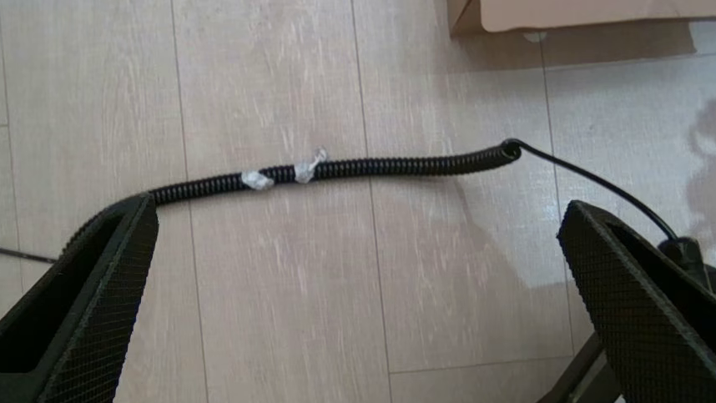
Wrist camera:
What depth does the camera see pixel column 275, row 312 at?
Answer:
about 61.6 cm
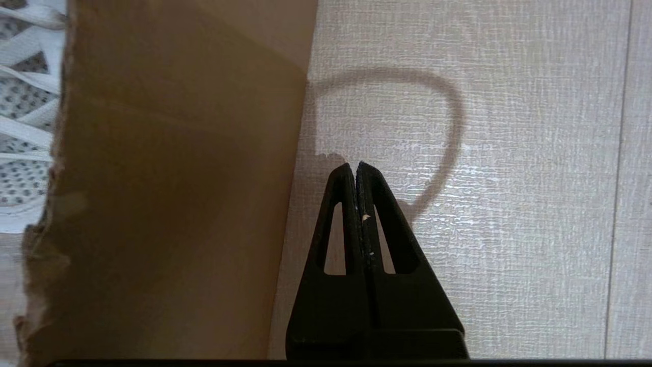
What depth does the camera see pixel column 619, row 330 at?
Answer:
about 18.6 cm
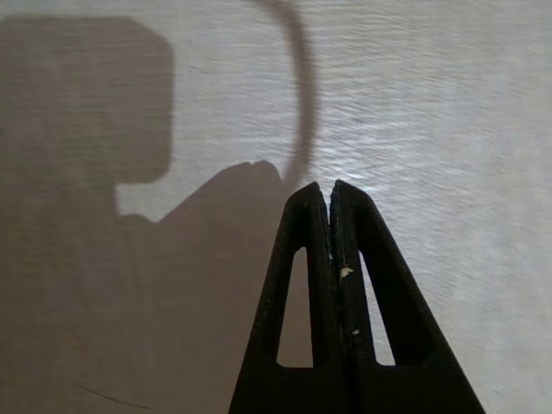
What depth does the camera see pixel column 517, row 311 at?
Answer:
about 19.9 cm
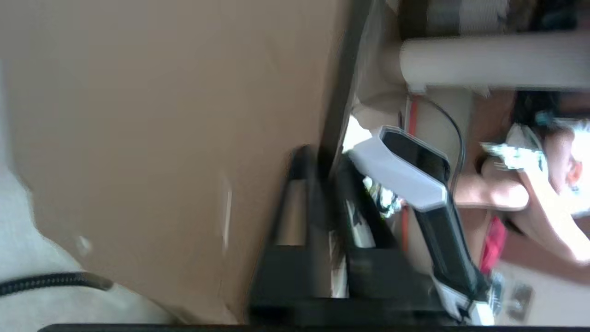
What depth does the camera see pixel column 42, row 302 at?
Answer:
about 49.0 cm
